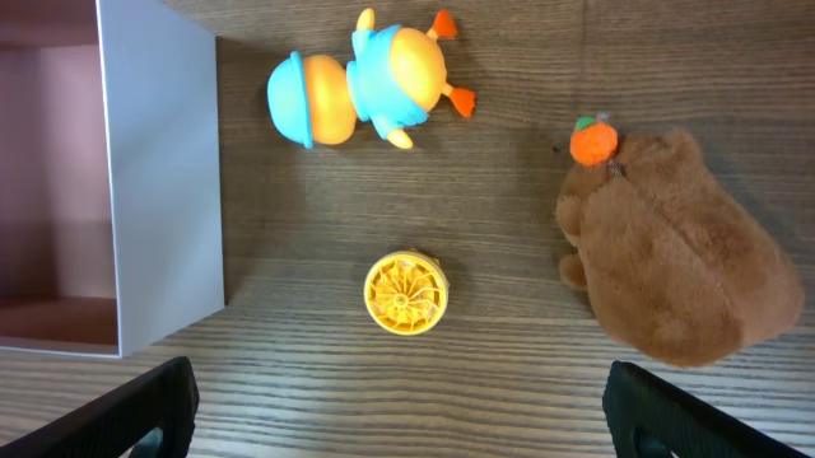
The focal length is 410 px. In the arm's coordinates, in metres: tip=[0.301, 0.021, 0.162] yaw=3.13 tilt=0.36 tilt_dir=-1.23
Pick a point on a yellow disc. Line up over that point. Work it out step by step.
Yellow disc: at (405, 281)
Spot straight below the gripper: (438, 262)
Offset right in the image ≈ -0.019 m
Offset up in the image ≈ -0.011 m
Image right, in the arm's axes = (cos(yaw), sin(yaw)) = (cos(3.13), sin(3.13)) = (-1.000, 0.012)
Image up, in the arm's axes = (-sin(yaw), cos(yaw)) = (-0.012, -1.000)
Move = offset right × image right + offset up × image up = -0.019 × (-1.000, 0.012) + (-0.011) × (-0.012, -1.000) = (0.019, 0.011) m
Target = tip + move = (0.301, 0.021) + (0.019, 0.011) = (0.320, 0.032) m
Length of the move = √(0.019² + 0.011²) = 0.022 m
Lined up already (within 0.02 m)? 0.022 ≥ 0.02, so no
